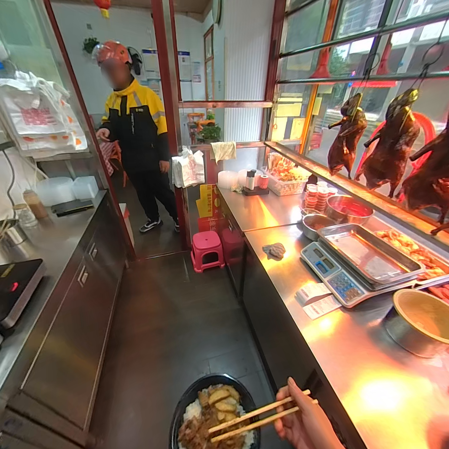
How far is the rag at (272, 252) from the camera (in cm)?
105.6
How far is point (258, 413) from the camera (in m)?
0.335
